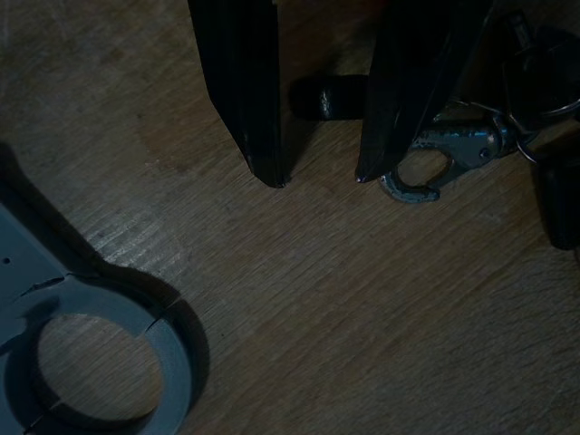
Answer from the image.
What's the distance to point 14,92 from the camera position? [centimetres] 10.4 centimetres, roughly.
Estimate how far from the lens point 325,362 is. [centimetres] About 12.8 centimetres from the camera.
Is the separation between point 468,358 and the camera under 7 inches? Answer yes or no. yes
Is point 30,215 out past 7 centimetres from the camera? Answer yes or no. yes
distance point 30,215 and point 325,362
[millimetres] 108 millimetres or so.
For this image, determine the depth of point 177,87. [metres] Somewhere near 0.108 metres.
